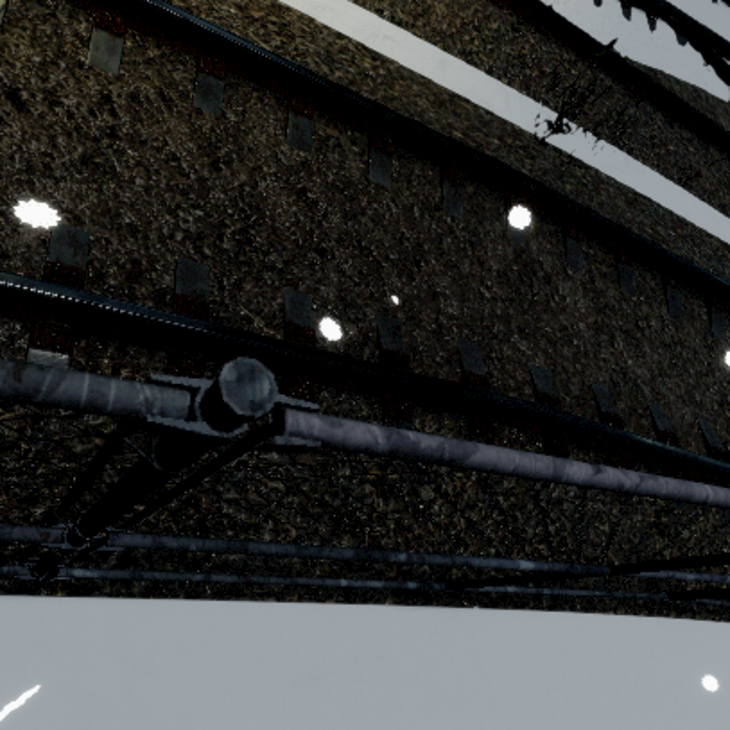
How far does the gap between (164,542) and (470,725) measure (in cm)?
238

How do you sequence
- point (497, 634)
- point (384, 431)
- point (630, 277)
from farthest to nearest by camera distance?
1. point (630, 277)
2. point (497, 634)
3. point (384, 431)

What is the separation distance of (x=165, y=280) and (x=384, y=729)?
8.16ft

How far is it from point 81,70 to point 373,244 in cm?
203

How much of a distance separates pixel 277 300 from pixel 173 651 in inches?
73.4

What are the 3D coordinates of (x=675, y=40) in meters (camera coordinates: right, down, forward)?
(4.45, -4.75, 9.17)

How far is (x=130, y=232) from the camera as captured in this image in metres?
2.88

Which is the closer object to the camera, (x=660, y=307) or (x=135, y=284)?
(x=135, y=284)

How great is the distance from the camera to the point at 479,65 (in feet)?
19.6

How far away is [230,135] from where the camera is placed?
3554 millimetres

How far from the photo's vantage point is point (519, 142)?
18.8ft

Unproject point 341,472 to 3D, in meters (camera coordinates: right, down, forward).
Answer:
(-0.14, 0.58, 3.08)

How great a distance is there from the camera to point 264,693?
99.2 inches

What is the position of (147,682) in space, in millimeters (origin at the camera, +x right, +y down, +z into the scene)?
(-915, 1328, 2274)

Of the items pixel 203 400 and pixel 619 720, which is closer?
pixel 203 400

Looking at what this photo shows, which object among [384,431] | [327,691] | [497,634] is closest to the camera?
[384,431]

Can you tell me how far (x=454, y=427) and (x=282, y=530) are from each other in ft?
4.40

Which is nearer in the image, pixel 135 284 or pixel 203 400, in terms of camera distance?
pixel 203 400

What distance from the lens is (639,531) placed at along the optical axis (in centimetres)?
436

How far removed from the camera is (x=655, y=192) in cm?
723

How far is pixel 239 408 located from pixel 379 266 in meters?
3.38

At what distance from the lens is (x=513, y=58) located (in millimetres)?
6344

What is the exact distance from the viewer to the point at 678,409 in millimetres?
5279
